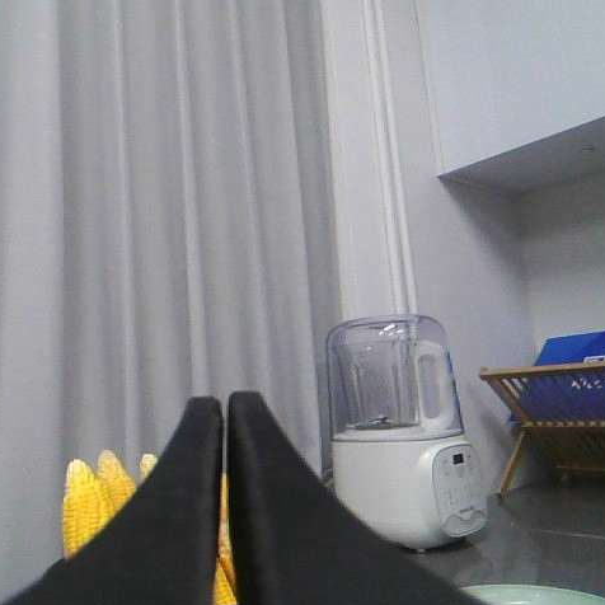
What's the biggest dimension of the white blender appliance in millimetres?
380 mm
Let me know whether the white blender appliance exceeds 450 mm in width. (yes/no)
no
